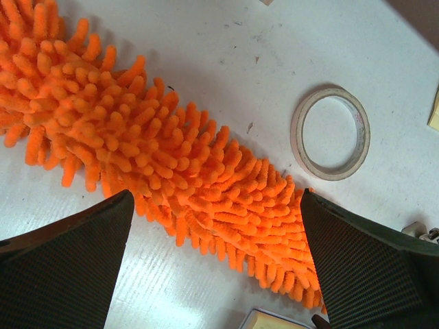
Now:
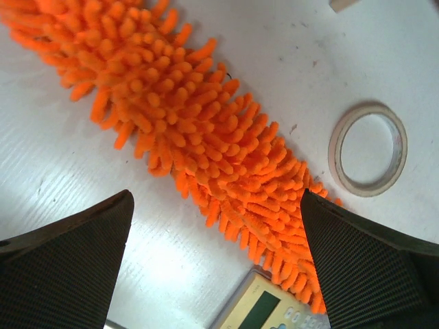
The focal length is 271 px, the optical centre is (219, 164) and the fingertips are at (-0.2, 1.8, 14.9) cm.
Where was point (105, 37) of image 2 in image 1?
[21, 76]
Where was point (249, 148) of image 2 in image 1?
[201, 158]
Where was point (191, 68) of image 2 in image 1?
[121, 90]
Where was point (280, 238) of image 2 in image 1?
[257, 242]
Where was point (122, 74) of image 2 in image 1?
[52, 110]
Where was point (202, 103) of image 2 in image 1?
[141, 123]
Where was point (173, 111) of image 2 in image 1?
[114, 136]
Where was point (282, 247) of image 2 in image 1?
[260, 250]
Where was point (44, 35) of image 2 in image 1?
out of view
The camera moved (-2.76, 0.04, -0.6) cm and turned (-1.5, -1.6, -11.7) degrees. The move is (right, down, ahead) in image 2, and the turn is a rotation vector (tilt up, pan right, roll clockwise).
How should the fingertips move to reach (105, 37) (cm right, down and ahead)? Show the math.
In image 1: (21, 76)
Lens distortion: small
Corrected for the turn = (21, 76) rotated by (1.5, 1.6, 11.7) degrees = (53, 32)
Parallax in x = 53 − 105 = -52 px
Pixels from centre = 53 − 219 = -166 px
Depth = (focal length × move right − pixels from centre × move ahead) / parallax = (271 × (-2.76) − (-166) × (-0.6)) / (-52) = (-747.96 − 99.6) / (-52) = -847.56 / (-52) = 16.3 cm
Right of the camera = (x − centre x) × depth / focal length = (105 − 219) × 16.3 / 271 = -6.9 cm
Down from the camera = (y − centre y) × depth / focal length = (37 − 164) × 16.3 / 271 = -7.6 cm
From the fingertips = (right, down, depth) − fingertips = (-6.9, -7.6, 16.3) − (-0.2, 1.8, 14.9) = (-6.7, -9.4, 1.4) cm
If I closed now, would that point be between the fingertips? no
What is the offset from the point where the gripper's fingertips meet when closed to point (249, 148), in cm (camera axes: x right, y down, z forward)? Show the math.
In image 1: (201, 158)
Lens distortion: small
Corrected for the turn = (201, 158) rotated by (1.5, 1.6, 11.7) degrees = (211, 148)
Parallax in x = 211 − 249 = -38 px
Pixels from centre = 211 − 219 = -8 px
Depth = (focal length × move right − pixels from centre × move ahead) / parallax = (271 × (-2.76) − (-8) × (-0.6)) / (-38) = (-747.96 − 4.8) / (-38) = -752.76 / (-38) = 19.8 cm
Right of the camera = (x − centre x) × depth / focal length = (249 − 219) × 19.8 / 271 = 2.2 cm
Down from the camera = (y − centre y) × depth / focal length = (148 − 164) × 19.8 / 271 = -1.2 cm
From the fingertips = (right, down, depth) − fingertips = (2.2, -1.2, 19.8) − (-0.2, 1.8, 14.9) = (2.4, -3.0, 4.9) cm
If I closed now, would that point be between the fingertips? no
